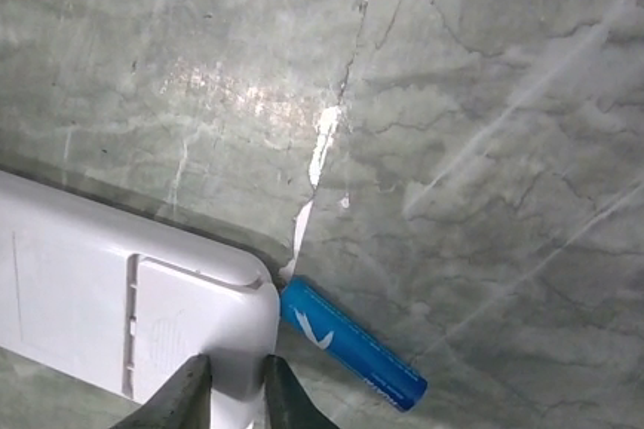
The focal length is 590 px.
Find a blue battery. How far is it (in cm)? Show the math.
Pixel: (307, 312)
Opposite edges: (283, 292), (417, 400)
Apparent size = sqrt((417 - 283)**2 + (400 - 292)**2) = 172 px
True size ~ 4.2 cm
Distance from the camera = focal length * true size / apparent size = 590 * 4.2 / 172 = 14.4 cm
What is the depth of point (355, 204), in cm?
13.4
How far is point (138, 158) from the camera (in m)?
0.148
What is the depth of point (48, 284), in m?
0.157
